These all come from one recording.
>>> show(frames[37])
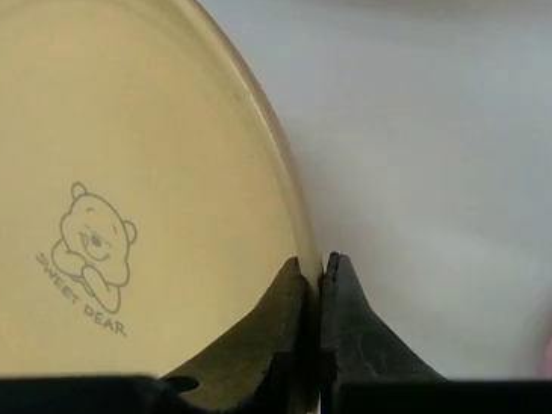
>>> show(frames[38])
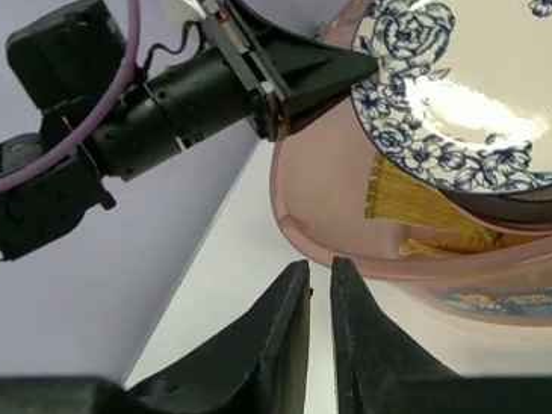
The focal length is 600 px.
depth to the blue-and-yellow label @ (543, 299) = 0.381 metres
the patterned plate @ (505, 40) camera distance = 0.370 metres
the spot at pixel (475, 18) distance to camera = 0.387 metres
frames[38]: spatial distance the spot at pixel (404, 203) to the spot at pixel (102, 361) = 0.541 metres
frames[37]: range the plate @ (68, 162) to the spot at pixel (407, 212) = 0.131 metres
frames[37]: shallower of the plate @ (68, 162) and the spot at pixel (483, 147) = the plate @ (68, 162)
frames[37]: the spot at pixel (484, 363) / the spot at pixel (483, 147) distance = 0.085 metres
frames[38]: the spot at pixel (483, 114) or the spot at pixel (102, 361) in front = the spot at pixel (483, 114)
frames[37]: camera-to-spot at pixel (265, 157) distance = 0.142 metres
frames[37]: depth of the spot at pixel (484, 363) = 0.228 metres
